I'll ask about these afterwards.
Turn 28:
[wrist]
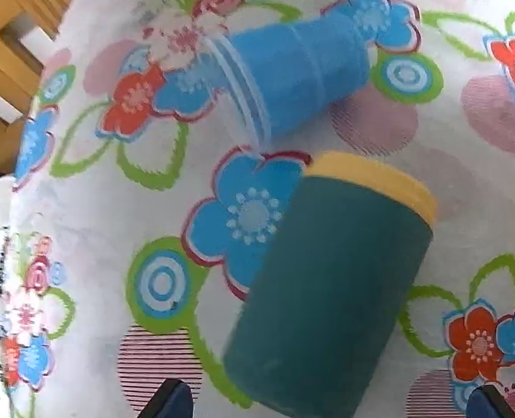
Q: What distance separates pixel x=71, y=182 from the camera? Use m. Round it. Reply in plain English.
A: I'd say 0.26 metres.
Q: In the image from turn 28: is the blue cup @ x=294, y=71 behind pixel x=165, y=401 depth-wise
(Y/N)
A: Y
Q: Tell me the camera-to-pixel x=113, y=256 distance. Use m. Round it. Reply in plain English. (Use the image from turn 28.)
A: It's 0.23 metres away.
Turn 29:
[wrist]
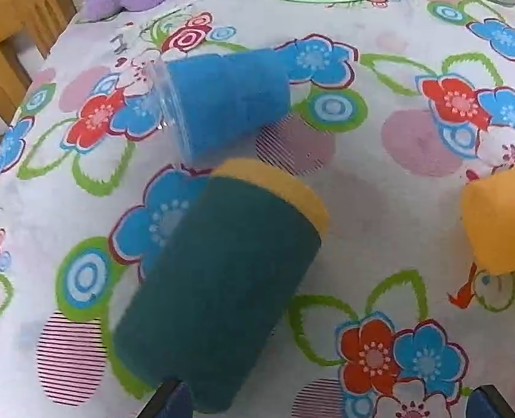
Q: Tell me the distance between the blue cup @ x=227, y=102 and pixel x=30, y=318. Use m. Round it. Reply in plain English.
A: About 0.19 metres apart.
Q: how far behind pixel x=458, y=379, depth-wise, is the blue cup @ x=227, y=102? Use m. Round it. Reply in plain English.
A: That's about 0.06 metres.
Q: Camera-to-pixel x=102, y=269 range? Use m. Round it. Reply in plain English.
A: The depth is 0.22 metres.
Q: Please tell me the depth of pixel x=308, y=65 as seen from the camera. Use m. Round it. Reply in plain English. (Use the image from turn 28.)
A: 0.18 metres, roughly.
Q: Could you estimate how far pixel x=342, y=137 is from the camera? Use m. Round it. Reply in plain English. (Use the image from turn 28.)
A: About 0.22 metres.
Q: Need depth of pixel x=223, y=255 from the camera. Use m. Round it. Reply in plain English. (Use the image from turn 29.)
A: 0.15 metres.
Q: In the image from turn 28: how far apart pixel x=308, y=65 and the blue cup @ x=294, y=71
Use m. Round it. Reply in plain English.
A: That's roughly 0.01 metres.
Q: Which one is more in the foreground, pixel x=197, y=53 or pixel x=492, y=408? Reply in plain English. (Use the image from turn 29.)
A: It's pixel x=492, y=408.
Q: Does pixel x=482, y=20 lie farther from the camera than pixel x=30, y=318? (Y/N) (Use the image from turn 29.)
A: Y
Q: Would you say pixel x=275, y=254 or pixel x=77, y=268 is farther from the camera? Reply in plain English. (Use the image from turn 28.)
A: The farther one is pixel x=77, y=268.
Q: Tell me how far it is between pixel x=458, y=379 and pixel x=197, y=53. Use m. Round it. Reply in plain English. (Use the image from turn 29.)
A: Roughly 0.34 metres in a straight line.
